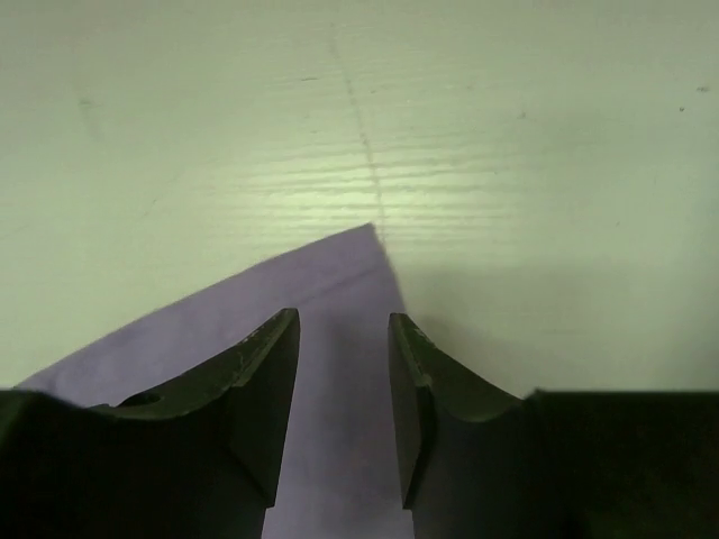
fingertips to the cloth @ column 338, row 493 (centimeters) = 8.6
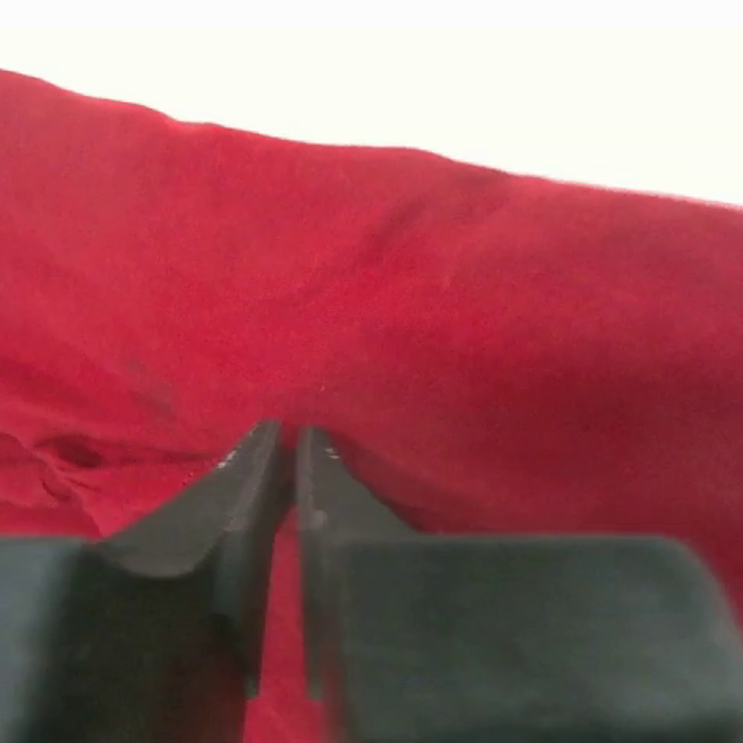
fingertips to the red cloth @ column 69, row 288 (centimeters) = 8.3
